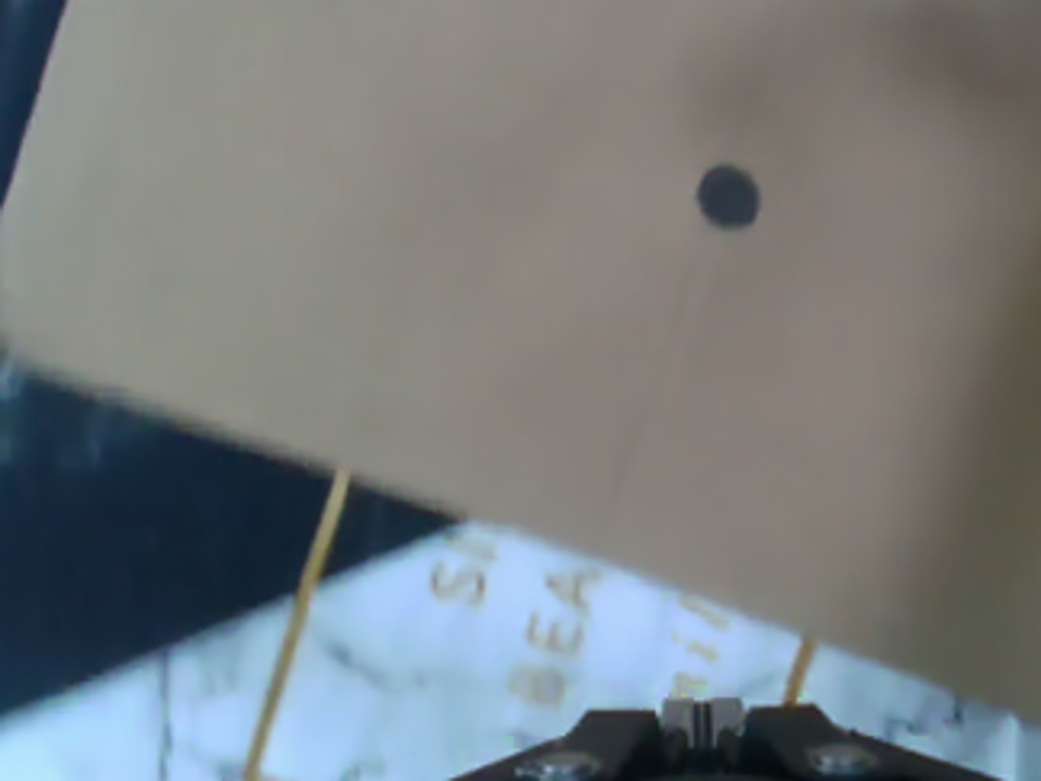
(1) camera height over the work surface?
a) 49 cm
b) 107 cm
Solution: a
